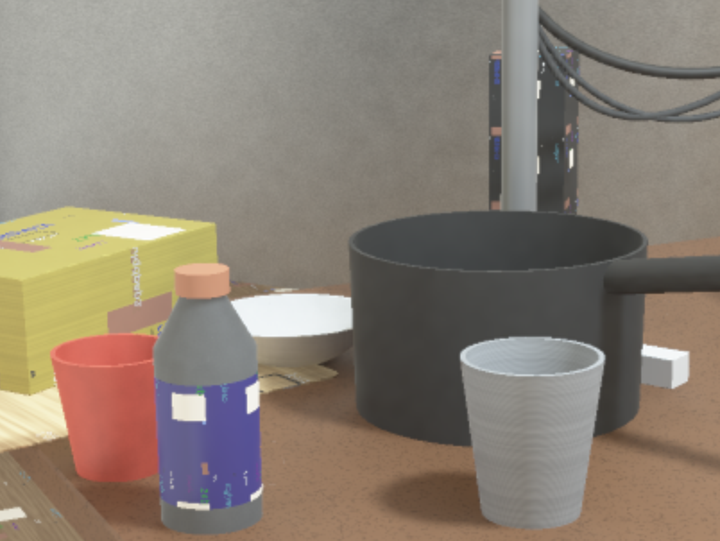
Please report the distance between the lens and the pot near column 568, row 303. Use cm. Use a full sentence. Answer: In this image, the depth of the pot near column 568, row 303 is roughly 106.2 cm.
what is distance between the cup near column 531, row 427 and the pot near column 568, row 303
Use cm. Use a full sentence. Answer: The distance of the cup near column 531, row 427 from the pot near column 568, row 303 is about 16.0 cm.
Find the real distance, not the image one, between the box near column 25, row 292 and the bowl near column 298, row 321. Use cm. Use a full sentence. Answer: distance from the box near column 25, row 292 to the bowl near column 298, row 321 is roughly 23.7 cm
depth check: point column 169, row 439 beyond the box near column 25, row 292? Answer: No
